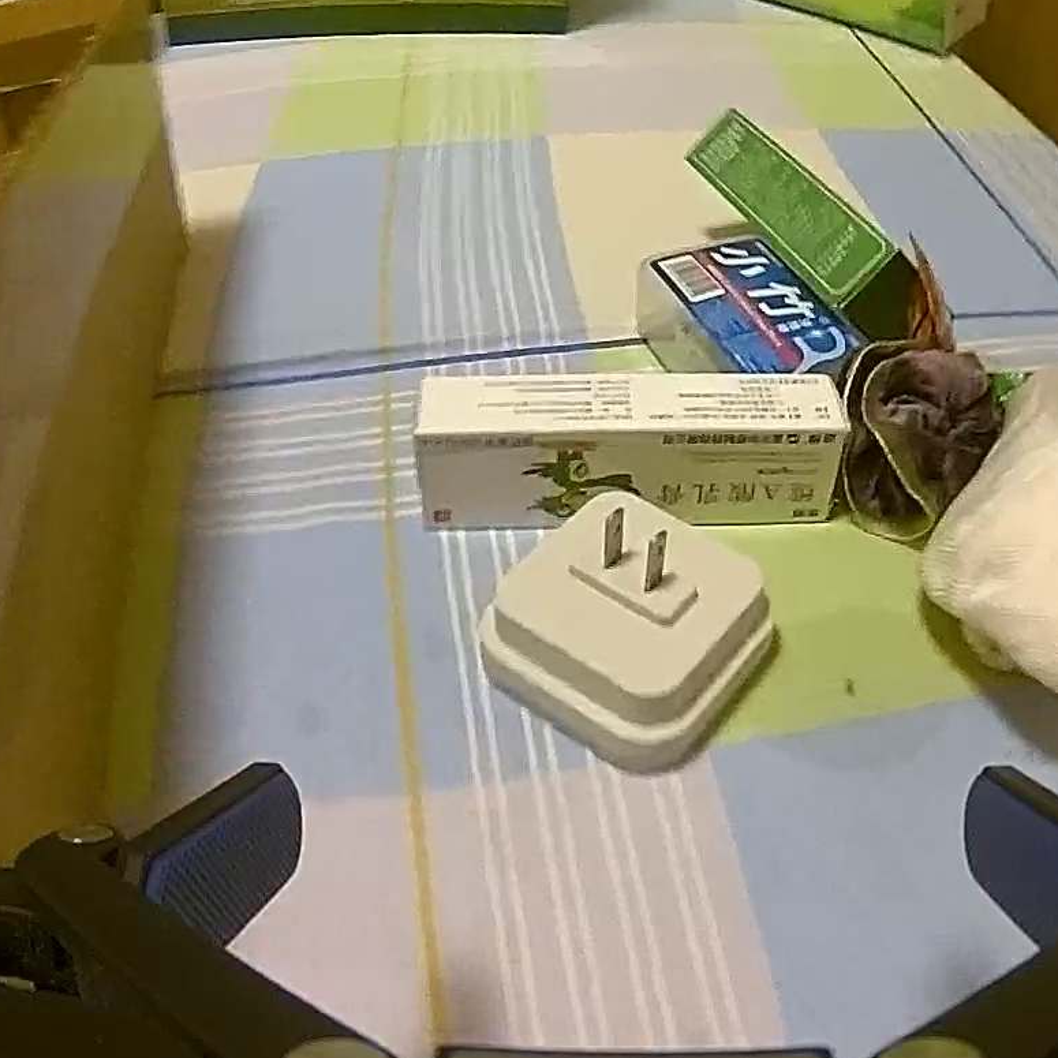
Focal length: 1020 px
To put the white plug adapter on the opposite side of the dark crumpled wrapper in the camera's view, should it be moved right or left?
Right.
For someone behind the camera facing the same way, is the blue box at x=756, y=314 on their right-hand side?
Yes.
If the green box at x=793, y=205 were pushed to the left in the image, would it end up nearer the photo's centre?
Yes.
A puck slides from the blue box at x=756, y=314 horizontally toward the left border of the image. Will it go over the image's central vertical line?
Yes.
Would turning the camera right reduce the error in centring the white sock at x=1051, y=538?
Yes.
